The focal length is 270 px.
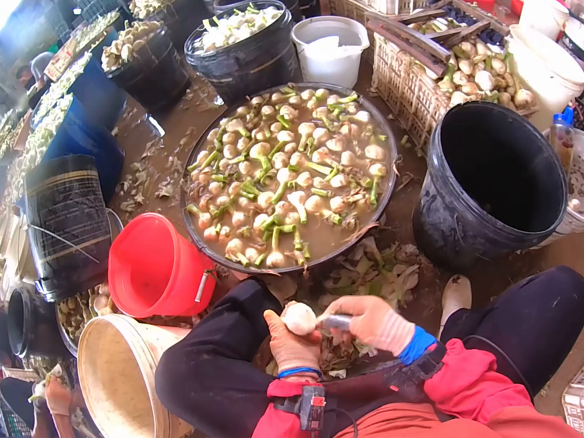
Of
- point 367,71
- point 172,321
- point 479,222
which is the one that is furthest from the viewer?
point 367,71

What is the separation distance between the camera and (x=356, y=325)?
0.35 metres

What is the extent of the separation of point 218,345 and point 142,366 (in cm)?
15.0

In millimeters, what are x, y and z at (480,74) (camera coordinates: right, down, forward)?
(478, -396, 497)

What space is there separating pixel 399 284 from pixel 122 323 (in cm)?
64.9

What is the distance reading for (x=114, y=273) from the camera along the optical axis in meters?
0.63

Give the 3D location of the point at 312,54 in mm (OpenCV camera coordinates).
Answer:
(56, -565, 790)

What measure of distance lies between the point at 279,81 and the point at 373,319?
80.1 cm

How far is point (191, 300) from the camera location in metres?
0.60

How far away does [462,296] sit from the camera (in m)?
0.58

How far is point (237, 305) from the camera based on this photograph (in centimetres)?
49.9

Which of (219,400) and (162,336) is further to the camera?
(162,336)

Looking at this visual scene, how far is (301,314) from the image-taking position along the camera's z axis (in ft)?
1.34

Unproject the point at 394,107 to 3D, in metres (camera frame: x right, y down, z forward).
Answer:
(0.367, -0.419, 0.873)

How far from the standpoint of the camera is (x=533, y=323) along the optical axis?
0.741 ft

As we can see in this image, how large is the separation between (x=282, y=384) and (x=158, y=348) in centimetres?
25.4

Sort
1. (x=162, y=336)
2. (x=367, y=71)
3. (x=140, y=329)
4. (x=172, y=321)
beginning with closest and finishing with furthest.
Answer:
(x=140, y=329) → (x=162, y=336) → (x=172, y=321) → (x=367, y=71)

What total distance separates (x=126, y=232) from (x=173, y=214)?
0.32 metres

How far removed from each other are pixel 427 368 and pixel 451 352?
4.2 centimetres

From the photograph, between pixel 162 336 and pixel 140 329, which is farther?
pixel 162 336

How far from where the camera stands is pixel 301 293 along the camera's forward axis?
0.71 metres

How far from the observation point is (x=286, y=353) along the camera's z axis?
381mm

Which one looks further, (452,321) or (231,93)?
(231,93)
